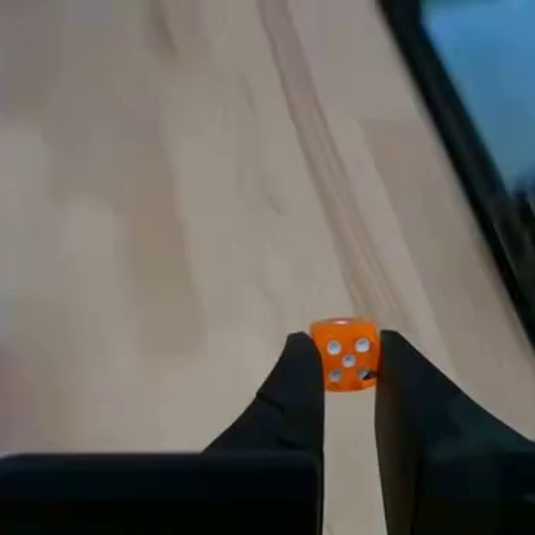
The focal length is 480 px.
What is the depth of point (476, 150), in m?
0.33
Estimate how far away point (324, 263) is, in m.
0.31
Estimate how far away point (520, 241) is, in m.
0.30
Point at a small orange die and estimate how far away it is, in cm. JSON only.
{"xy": [344, 335], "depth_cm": 9.7}
